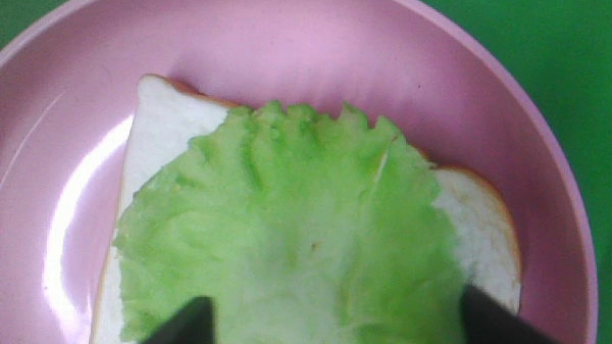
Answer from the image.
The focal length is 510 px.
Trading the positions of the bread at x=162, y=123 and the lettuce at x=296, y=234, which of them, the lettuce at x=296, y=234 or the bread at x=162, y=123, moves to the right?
The bread

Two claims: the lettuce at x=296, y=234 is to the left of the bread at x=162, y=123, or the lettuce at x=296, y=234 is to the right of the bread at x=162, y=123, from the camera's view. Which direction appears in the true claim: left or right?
Right

